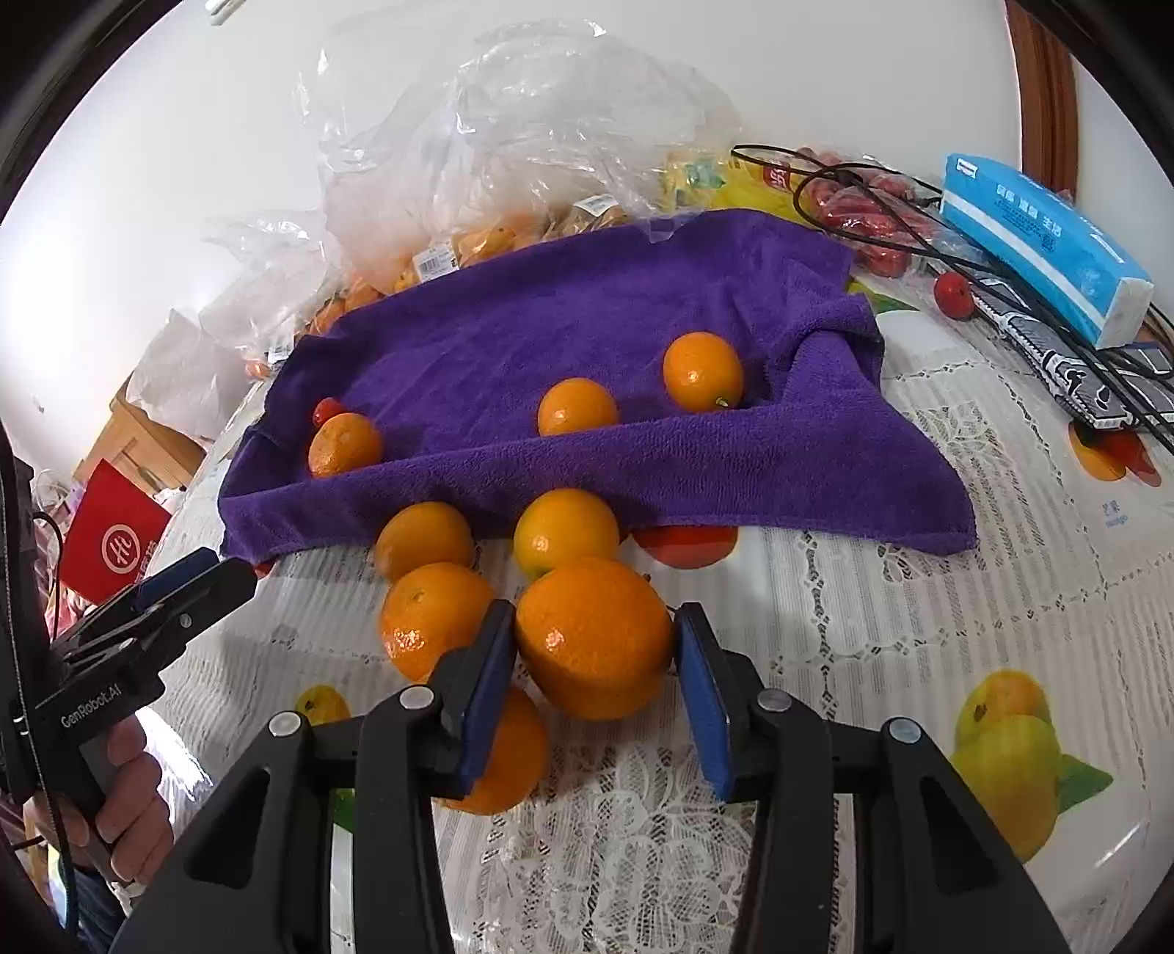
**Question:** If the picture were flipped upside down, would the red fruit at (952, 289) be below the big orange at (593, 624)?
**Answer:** yes

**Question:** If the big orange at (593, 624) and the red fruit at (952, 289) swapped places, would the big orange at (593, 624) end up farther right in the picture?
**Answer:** yes

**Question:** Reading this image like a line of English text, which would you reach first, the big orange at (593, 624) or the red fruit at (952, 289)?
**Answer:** the big orange

